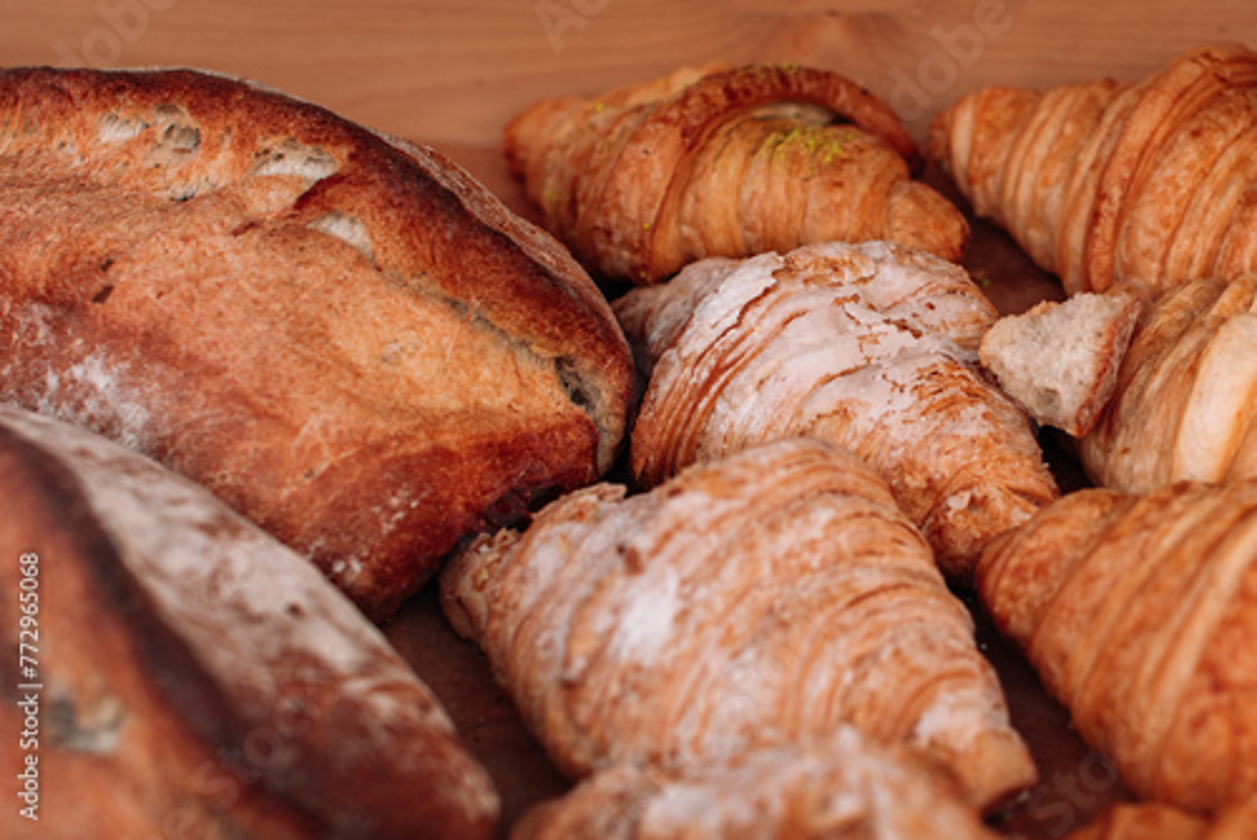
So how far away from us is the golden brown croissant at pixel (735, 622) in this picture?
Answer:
43.3 cm
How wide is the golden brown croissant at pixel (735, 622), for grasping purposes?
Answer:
7.1 cm
